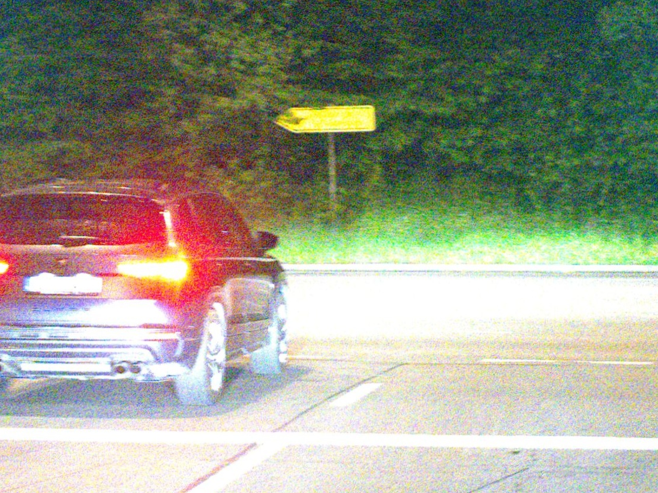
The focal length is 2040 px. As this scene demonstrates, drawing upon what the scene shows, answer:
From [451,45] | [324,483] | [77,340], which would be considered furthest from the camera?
[451,45]

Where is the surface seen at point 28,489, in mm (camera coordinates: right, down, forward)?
(-1531, 1234, 10453)

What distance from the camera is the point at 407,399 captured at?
14.8 m

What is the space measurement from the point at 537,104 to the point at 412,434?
30024mm

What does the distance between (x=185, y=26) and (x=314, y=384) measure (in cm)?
2734

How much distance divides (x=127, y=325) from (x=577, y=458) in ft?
10.7

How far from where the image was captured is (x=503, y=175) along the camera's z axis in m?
42.9

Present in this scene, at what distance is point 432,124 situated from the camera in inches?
1655

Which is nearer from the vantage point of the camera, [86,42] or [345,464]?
[345,464]

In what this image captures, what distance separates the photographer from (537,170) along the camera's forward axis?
42142mm

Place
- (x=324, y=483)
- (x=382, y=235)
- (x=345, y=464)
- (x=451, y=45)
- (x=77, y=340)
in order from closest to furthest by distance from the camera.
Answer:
(x=324, y=483)
(x=345, y=464)
(x=77, y=340)
(x=382, y=235)
(x=451, y=45)

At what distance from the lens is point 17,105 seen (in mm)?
43555

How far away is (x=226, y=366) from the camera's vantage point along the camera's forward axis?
14.1 m

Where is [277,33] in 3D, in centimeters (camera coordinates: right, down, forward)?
(-105, -429, 4136)

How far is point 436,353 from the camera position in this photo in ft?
63.5

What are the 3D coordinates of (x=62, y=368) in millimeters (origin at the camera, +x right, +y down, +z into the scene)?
(-1734, 792, 13328)

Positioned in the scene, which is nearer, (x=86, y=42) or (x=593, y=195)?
(x=593, y=195)

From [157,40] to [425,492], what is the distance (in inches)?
1343

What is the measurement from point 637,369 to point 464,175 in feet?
87.8

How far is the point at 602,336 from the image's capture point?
21708 millimetres

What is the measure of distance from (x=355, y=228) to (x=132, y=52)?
7030 millimetres

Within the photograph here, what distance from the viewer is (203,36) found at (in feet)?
145

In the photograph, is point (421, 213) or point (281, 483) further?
point (421, 213)
